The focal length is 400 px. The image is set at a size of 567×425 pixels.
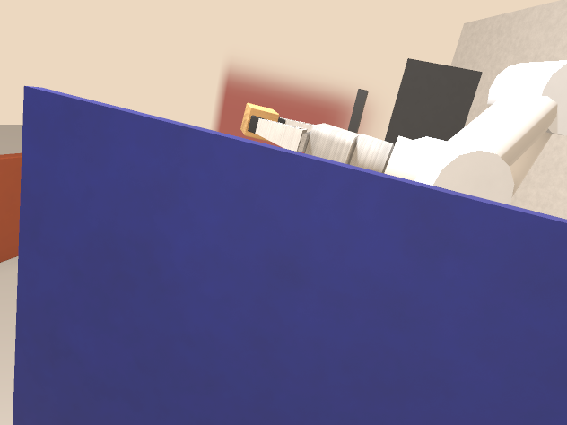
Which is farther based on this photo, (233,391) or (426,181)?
(426,181)

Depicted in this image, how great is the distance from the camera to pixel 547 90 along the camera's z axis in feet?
1.723

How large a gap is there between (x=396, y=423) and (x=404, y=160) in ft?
0.873

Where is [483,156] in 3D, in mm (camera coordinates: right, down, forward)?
(207, -58, 414)

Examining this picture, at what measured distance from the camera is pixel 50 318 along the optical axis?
1.371ft

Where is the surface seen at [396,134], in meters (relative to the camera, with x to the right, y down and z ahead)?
(0.801, -0.561, 2.829)

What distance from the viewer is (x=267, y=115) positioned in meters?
0.507

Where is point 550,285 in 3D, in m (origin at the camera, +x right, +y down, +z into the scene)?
(0.186, 0.051, 0.280)

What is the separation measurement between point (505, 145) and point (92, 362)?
0.527m

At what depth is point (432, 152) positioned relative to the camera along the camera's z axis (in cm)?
44.8

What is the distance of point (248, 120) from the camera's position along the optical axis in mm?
504

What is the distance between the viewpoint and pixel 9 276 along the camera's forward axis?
1835mm

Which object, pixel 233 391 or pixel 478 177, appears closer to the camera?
pixel 233 391

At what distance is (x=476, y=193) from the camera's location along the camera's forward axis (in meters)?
0.427

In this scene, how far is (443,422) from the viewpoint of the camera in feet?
1.061

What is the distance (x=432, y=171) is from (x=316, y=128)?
0.142 metres

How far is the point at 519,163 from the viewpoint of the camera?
1.874 feet

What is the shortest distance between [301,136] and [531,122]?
0.295m

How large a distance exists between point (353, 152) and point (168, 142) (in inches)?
9.03

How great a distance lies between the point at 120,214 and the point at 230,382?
0.615 feet
